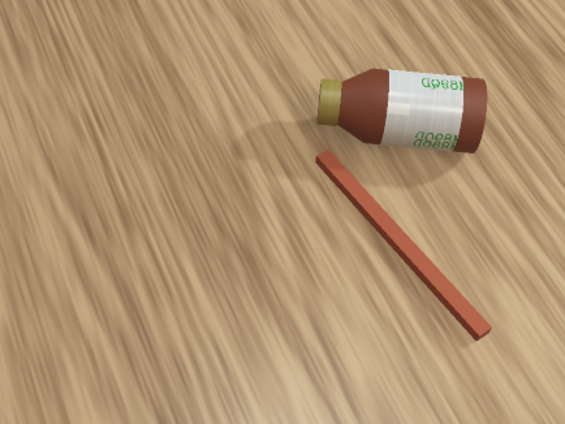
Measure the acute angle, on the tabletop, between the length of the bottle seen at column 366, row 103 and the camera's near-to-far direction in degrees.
90 degrees.
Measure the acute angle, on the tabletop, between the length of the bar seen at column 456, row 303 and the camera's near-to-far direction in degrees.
39 degrees.
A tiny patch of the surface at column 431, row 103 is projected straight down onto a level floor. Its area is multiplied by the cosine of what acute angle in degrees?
31 degrees.
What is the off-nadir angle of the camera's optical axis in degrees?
36 degrees.
